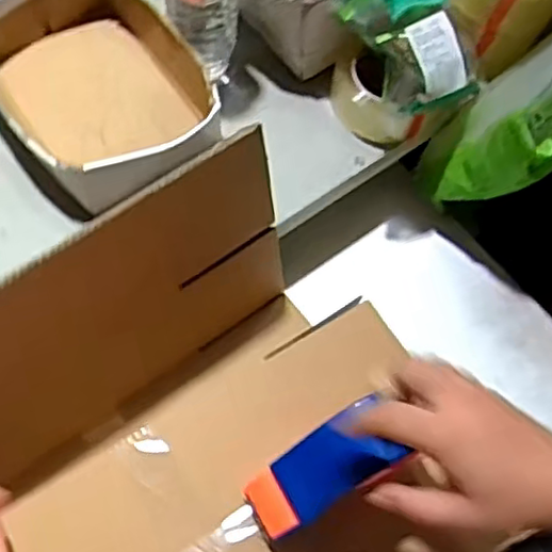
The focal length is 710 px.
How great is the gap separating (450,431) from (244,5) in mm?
496

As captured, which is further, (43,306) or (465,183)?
(465,183)

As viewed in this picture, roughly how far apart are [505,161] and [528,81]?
7.4cm

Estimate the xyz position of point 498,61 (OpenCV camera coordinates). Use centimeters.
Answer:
(24.5, -23.6, 84.7)

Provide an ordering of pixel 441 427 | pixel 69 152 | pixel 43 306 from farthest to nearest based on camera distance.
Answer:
1. pixel 69 152
2. pixel 43 306
3. pixel 441 427

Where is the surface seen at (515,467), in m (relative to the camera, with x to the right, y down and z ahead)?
(0.135, 0.110, 0.412)

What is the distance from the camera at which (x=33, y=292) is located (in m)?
0.636

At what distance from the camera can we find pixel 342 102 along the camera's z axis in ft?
2.503

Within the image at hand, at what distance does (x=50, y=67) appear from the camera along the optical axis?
2.515ft

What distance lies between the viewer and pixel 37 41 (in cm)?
77.9

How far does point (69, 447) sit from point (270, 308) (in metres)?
0.247

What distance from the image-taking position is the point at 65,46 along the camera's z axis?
30.46 inches

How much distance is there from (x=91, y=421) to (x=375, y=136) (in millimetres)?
402

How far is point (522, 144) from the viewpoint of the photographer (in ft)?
2.203

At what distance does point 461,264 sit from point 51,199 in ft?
1.439

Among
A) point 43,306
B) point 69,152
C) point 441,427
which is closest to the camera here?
point 441,427

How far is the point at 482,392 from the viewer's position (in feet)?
1.449

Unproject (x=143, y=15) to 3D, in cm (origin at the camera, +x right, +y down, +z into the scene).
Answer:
(-13.7, -26.4, 74.6)

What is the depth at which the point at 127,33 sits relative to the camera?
0.776 meters

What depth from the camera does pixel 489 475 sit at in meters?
0.414

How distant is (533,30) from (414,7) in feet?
0.592

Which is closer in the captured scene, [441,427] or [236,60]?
[441,427]

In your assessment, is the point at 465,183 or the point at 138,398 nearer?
the point at 138,398
